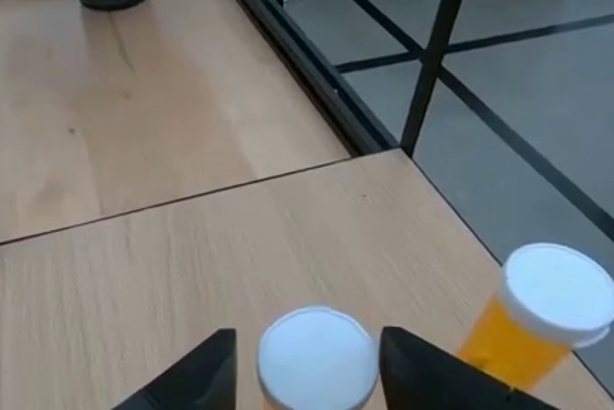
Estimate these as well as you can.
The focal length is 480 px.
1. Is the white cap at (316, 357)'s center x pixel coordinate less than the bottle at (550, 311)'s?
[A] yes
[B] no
A
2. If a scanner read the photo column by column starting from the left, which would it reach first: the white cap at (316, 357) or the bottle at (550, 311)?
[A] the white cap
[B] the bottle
A
